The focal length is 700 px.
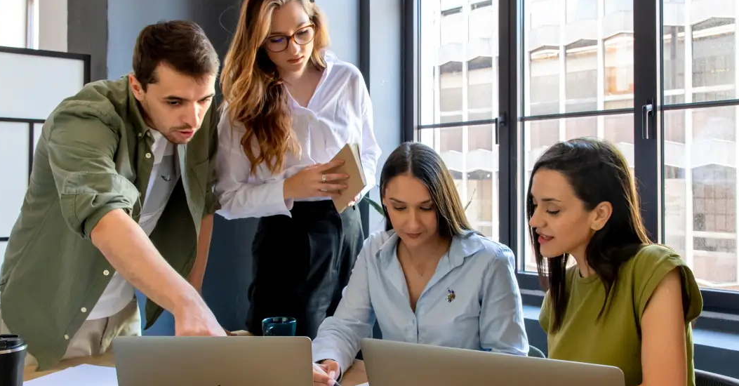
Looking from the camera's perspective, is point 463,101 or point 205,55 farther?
point 463,101

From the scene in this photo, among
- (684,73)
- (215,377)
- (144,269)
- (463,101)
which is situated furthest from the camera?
(463,101)

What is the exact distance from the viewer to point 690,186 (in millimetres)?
2336

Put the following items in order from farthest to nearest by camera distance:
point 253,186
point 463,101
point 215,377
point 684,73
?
point 463,101
point 684,73
point 253,186
point 215,377

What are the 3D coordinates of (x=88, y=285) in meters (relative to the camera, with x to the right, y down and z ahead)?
(-0.58, 0.19, 1.44)

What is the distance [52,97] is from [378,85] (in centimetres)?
134

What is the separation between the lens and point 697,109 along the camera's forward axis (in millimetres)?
2309

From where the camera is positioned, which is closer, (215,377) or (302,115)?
(215,377)

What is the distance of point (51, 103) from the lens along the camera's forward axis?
110 inches

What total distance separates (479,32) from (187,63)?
1.84 meters

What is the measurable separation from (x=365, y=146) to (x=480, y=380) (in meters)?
1.28

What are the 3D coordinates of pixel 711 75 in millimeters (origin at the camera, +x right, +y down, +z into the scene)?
(1141, -392, 2283)

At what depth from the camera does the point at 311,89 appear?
1.91 meters

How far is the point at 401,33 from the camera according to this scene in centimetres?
319

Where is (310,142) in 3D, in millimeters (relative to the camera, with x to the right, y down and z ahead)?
(-160, -138, 1891)

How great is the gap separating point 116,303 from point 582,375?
1104mm

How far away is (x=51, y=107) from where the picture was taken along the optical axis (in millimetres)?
2806

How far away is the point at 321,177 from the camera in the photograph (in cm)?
167

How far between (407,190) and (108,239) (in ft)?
2.19

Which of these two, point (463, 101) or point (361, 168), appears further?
point (463, 101)

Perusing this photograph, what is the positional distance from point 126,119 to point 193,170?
0.21m

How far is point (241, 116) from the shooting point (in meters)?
1.77

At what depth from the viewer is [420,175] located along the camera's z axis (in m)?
1.61
